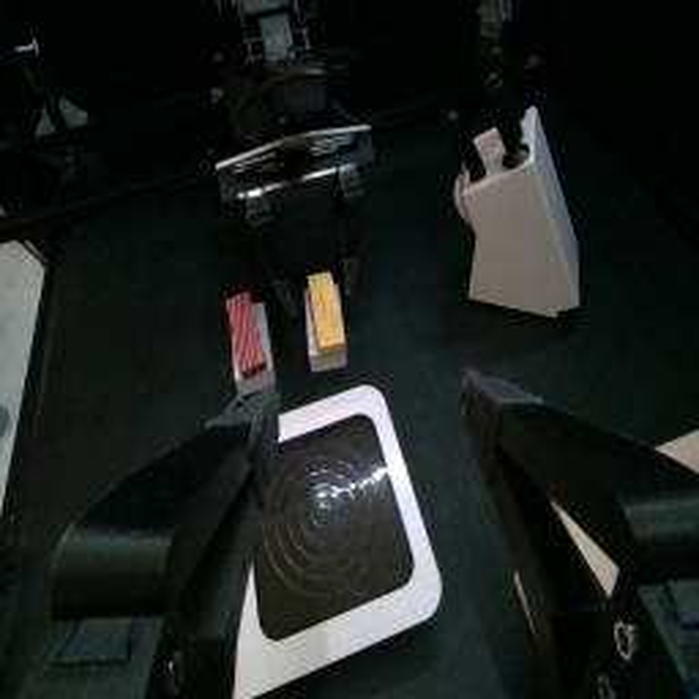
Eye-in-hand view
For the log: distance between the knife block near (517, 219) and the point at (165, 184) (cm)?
50.4 cm
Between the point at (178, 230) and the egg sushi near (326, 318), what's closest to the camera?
the egg sushi near (326, 318)
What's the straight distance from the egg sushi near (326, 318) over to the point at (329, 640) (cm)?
22.3 cm
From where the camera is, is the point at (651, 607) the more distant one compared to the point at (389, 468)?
no
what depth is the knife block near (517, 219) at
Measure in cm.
41.3 cm
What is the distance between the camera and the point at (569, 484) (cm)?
8.7 cm
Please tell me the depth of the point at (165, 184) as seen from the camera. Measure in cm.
64.2 cm
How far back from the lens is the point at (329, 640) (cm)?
30.6 cm
